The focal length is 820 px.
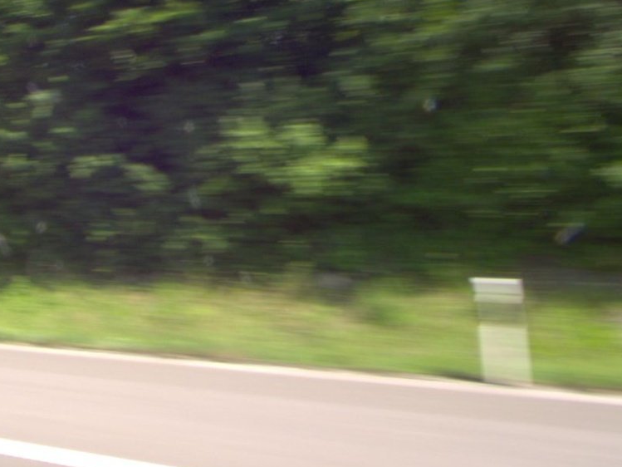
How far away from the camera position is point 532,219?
12.9 m

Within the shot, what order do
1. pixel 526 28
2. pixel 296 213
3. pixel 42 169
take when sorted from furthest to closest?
1. pixel 42 169
2. pixel 296 213
3. pixel 526 28

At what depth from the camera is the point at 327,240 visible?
537 inches

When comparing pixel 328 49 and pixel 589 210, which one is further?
pixel 328 49

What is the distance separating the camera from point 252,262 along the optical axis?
46.7 ft

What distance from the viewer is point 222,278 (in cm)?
1432

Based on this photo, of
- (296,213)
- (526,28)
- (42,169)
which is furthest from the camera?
(42,169)

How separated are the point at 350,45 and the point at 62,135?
5.62 metres

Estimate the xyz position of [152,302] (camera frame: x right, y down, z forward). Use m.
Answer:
(-2.76, 1.17, 14.03)

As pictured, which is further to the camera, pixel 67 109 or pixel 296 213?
pixel 67 109

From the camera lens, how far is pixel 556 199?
42.7 feet

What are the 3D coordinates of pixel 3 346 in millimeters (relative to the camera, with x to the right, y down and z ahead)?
(-4333, 1555, 11008)

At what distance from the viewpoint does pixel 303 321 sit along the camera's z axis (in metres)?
12.6

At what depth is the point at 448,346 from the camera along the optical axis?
11.3m

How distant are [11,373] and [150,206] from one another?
610 centimetres

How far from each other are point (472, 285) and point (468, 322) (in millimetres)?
867

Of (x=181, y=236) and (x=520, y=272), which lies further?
(x=181, y=236)

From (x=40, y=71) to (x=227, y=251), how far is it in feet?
20.0

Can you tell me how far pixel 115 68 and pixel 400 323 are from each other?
6726 millimetres

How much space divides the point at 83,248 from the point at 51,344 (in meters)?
4.81

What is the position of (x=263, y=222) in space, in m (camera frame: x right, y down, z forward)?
(-0.83, -0.19, 14.10)

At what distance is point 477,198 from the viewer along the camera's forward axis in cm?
1331

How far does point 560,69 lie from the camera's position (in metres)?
13.8
